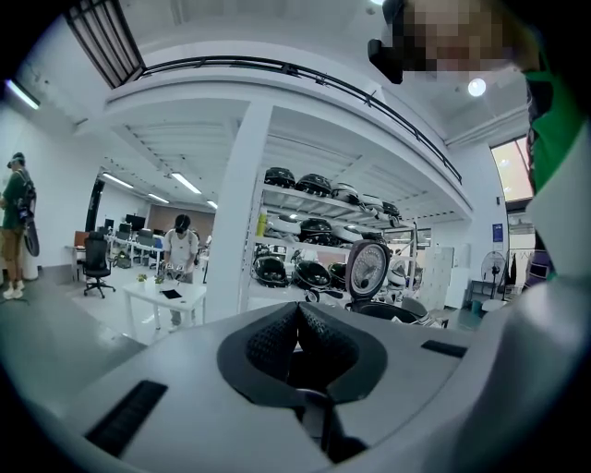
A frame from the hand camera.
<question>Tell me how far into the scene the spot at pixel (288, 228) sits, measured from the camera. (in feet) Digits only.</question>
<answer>3.7</answer>
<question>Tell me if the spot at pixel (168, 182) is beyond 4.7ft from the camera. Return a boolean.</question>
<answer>true</answer>
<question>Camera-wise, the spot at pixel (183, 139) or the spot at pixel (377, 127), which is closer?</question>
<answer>spot at pixel (377, 127)</answer>
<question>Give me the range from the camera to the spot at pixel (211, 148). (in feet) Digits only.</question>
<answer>6.7</answer>
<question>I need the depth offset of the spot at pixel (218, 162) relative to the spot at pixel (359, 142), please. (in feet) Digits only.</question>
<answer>3.7</answer>
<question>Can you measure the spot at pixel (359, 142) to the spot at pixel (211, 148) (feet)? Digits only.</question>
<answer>7.9</answer>
